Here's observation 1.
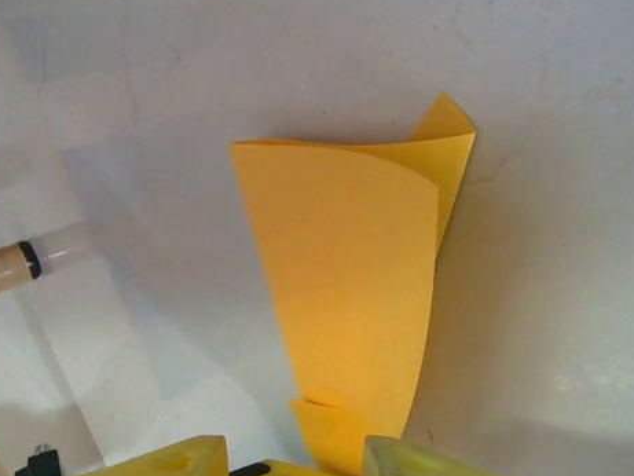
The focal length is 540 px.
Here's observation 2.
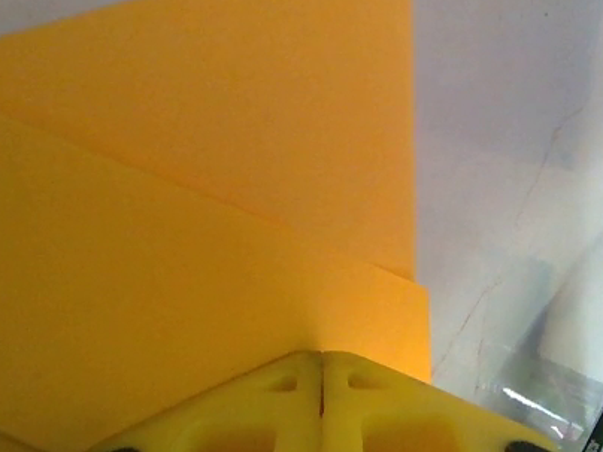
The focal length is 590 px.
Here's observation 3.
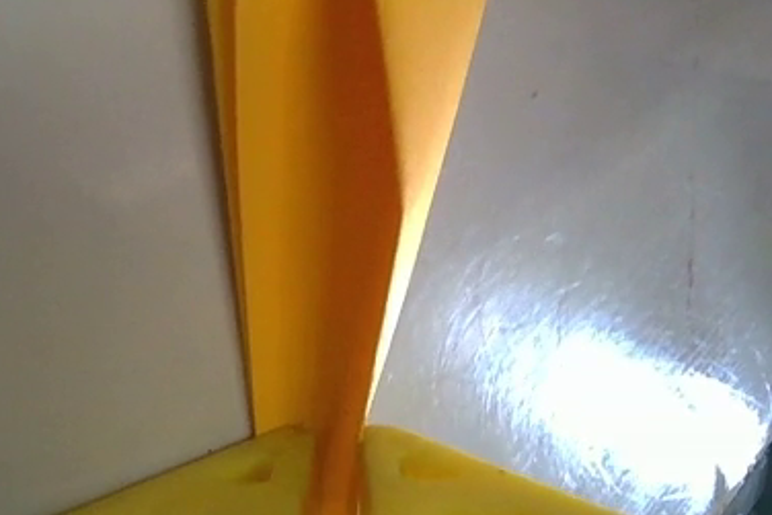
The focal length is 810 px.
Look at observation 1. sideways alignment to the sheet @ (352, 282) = right by 1.8cm
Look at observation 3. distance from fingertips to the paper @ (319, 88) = 4.5cm
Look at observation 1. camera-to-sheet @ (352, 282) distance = 16.9cm
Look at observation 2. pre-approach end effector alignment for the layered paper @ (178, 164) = left by 1.6cm, then up by 4.4cm
